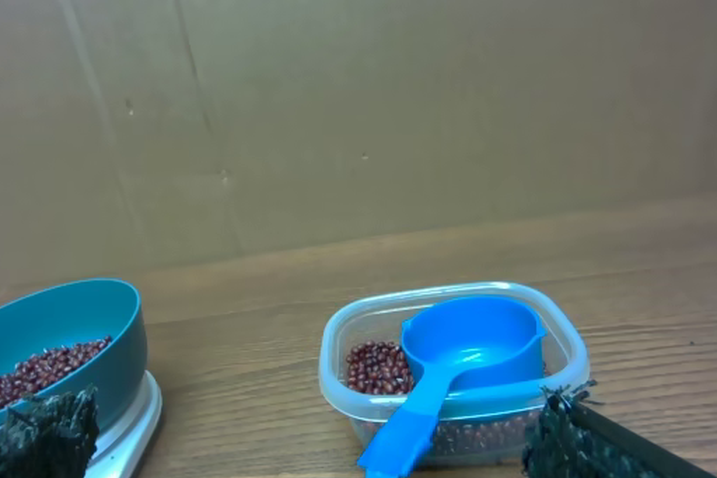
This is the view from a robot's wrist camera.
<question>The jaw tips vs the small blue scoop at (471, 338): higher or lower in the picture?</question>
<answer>lower</answer>
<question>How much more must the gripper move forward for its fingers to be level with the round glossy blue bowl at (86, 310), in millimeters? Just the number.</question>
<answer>270</answer>
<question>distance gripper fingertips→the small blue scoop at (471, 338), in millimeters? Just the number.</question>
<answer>267</answer>
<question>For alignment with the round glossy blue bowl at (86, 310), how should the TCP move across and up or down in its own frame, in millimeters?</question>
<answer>left 209, then down 144</answer>
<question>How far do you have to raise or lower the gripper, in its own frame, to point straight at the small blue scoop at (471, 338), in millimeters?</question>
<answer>down 127</answer>
